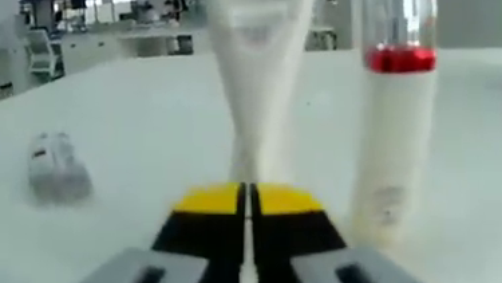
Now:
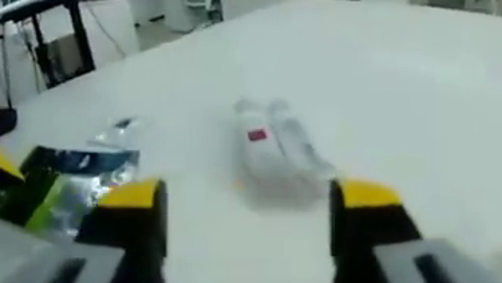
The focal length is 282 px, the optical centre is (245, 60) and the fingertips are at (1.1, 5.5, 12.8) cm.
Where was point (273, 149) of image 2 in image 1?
[49, 161]
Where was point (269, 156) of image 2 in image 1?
[44, 166]
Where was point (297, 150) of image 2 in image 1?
[64, 161]
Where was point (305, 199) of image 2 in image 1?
[71, 197]
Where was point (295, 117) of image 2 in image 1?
[70, 141]
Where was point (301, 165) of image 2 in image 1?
[64, 170]
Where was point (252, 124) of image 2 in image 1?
[40, 147]
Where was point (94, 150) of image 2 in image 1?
out of view
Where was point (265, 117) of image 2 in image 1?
[50, 141]
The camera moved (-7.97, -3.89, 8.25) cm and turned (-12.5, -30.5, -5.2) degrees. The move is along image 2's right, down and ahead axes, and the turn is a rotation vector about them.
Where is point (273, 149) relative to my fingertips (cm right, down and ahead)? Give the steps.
Match in image 1: (49, 161)
Lens distortion: too large to triangulate
Depth: about 20.6 cm
Right of the camera: about 2.1 cm
Down from the camera: about 6.7 cm
From the fingertips = (right, down, depth) - fingertips = (2.1, 6.7, 20.6) - (1.1, 5.5, 12.8) = (1.0, 1.2, 7.8) cm
Between the fingers? no
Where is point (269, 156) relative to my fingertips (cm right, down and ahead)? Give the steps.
Match in image 1: (44, 166)
Lens distortion: too large to triangulate
Depth: about 19.8 cm
Right of the camera: about 1.7 cm
Down from the camera: about 7.0 cm
From the fingertips = (right, down, depth) - fingertips = (1.7, 7.0, 19.8) - (1.1, 5.5, 12.8) = (0.6, 1.5, 7.0) cm
Between the fingers? no
